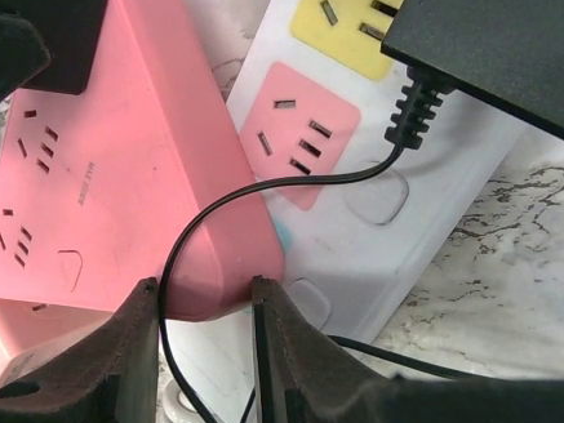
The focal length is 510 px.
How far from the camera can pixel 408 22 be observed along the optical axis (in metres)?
0.09

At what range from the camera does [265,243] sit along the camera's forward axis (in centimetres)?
14.9

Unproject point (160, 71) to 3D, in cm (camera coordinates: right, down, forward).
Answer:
(-3.4, -3.9, 14.1)

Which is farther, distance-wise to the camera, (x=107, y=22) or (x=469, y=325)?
(x=469, y=325)

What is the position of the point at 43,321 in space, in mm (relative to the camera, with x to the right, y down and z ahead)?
(-105, 49, 213)

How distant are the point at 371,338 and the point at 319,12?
9.5 cm

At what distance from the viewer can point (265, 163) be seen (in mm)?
154

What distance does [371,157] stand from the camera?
0.14m

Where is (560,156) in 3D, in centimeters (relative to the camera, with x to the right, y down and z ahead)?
(7.6, -1.5, 14.5)

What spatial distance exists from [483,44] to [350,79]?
5.5 centimetres

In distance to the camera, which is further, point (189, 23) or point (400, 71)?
point (189, 23)

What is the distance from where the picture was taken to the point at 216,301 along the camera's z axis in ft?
0.45

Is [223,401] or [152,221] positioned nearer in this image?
[152,221]

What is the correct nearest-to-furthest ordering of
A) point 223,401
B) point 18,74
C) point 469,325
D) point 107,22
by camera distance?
point 18,74, point 107,22, point 469,325, point 223,401

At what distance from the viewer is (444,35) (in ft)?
0.29

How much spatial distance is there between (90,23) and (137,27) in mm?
14

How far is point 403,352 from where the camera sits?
175 millimetres

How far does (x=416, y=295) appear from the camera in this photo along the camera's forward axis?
17.0 centimetres

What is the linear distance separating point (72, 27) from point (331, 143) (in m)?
0.08

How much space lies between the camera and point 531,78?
0.273 ft

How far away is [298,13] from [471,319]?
106 millimetres

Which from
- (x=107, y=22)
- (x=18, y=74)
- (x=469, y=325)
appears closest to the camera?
(x=18, y=74)

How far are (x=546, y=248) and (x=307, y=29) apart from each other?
92 mm
